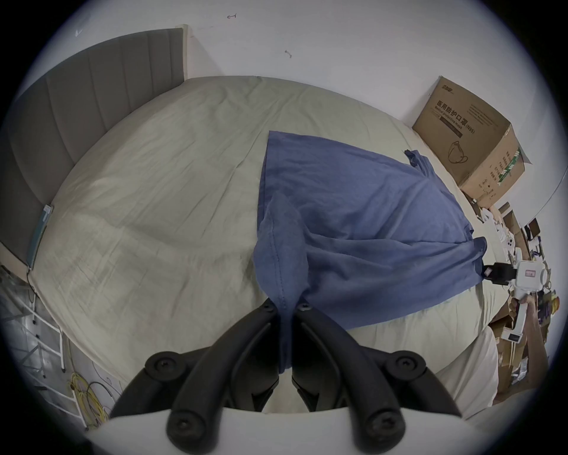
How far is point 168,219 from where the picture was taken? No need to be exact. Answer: roughly 18 cm
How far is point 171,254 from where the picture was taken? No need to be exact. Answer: roughly 16 cm
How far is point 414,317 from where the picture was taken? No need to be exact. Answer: roughly 17 cm
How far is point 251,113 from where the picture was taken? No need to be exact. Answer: roughly 36 cm
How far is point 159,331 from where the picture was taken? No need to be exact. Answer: roughly 12 cm
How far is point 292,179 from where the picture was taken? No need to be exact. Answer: roughly 25 cm
